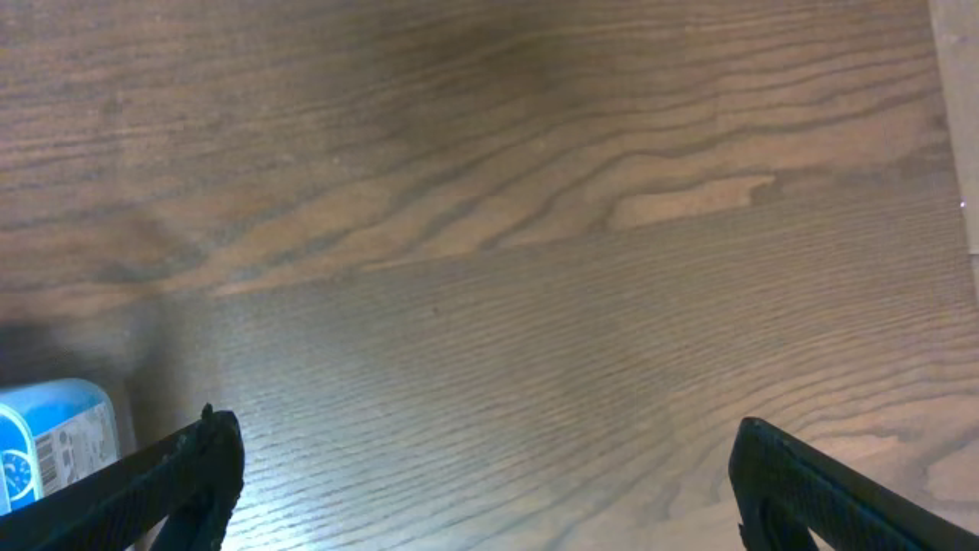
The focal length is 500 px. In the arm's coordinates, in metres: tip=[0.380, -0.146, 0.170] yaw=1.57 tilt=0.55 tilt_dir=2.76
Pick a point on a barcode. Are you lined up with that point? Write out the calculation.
Barcode: pixel (46, 443)
Spot straight below the gripper: (411, 362)
Offset right in the picture: about -0.146 m
Offset up in the picture: about -0.026 m
Picture right, in the arm's axes = (cos(yaw), sin(yaw)) = (cos(1.57), sin(1.57)) = (0.001, 1.000)
Picture up, in the arm's axes = (-sin(yaw), cos(yaw)) = (-1.000, 0.001)
Move = offset right * picture right + offset up * picture up = -0.146 * (0.001, 1.000) + (-0.026) * (-1.000, 0.001) = (0.026, -0.146) m
Target = tip + move = (0.380, -0.146) + (0.026, -0.146) = (0.406, -0.292) m
Distance to move = sqrt(0.026^2 + (-0.146)^2) = 0.148 m
Lined up (within 0.02 m)? 0.148 >= 0.02, so no
